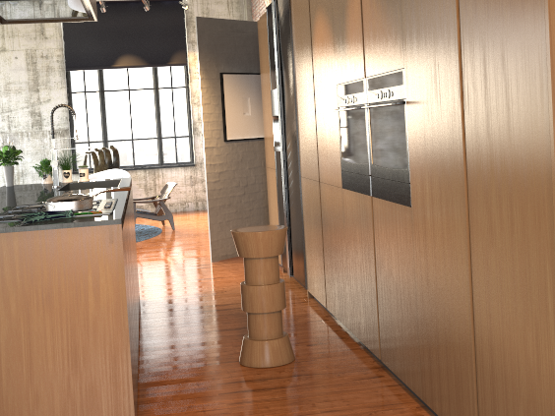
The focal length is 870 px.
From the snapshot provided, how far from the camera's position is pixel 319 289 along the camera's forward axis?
795cm

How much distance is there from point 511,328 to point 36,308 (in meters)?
2.40

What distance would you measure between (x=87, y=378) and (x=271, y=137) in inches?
233

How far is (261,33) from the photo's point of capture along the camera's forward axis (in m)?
10.4

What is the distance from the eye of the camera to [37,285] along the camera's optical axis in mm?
4568

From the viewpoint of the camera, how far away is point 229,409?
17.6ft

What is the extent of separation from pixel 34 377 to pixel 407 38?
269cm

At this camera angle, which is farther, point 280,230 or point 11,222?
point 280,230

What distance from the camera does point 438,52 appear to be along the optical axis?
4.32 m

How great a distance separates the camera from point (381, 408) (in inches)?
204

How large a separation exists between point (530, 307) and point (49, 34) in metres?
15.8

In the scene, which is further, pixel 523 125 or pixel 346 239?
pixel 346 239

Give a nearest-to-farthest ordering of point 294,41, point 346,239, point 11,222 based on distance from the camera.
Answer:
point 11,222
point 346,239
point 294,41

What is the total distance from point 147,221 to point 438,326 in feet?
41.2

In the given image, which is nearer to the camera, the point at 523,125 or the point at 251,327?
the point at 523,125

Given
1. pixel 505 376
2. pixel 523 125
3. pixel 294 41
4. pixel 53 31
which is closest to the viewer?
pixel 523 125

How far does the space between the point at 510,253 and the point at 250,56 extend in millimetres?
8463

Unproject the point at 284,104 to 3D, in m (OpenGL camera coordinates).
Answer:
(0.08, 1.07, -9.00)

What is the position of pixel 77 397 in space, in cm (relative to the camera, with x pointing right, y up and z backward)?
(-105, -99, -465)

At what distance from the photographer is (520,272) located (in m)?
3.57

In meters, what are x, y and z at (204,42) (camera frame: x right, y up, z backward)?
(-0.93, 2.10, -11.02)

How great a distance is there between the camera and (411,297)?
5.10 m

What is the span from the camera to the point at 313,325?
24.3 feet
